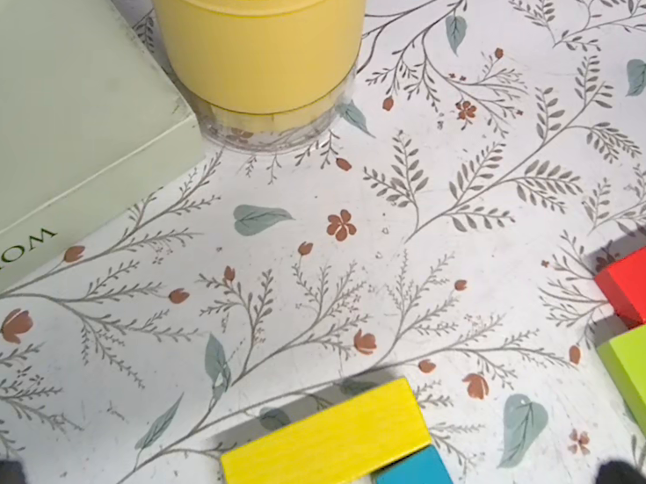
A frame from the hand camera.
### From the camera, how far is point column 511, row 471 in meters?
0.286 m

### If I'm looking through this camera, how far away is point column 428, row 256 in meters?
0.323 m

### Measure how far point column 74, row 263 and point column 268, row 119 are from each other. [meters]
0.125 m

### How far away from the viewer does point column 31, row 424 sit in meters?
0.284 m

